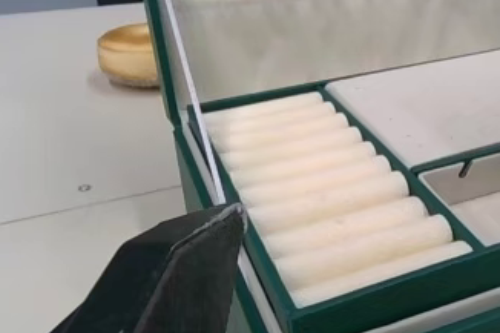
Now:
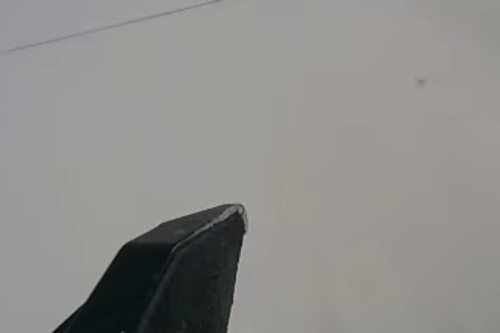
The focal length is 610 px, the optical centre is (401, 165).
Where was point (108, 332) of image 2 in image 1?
on the gripper
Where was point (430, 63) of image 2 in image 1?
out of view
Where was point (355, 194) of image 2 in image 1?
out of view
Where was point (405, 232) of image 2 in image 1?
out of view
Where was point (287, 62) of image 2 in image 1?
out of view
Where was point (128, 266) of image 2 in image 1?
on the gripper
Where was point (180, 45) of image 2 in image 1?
out of view
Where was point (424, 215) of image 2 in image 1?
out of view
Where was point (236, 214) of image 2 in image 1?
on the gripper
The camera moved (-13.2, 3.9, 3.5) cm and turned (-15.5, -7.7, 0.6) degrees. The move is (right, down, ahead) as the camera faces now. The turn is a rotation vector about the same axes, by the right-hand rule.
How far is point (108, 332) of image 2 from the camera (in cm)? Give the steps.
In image 1: it moves with the camera, so can't triangulate
Depth ~ 6.2 cm
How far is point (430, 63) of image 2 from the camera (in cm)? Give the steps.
In image 1: out of view, so can't triangulate
Depth ~ 23.8 cm
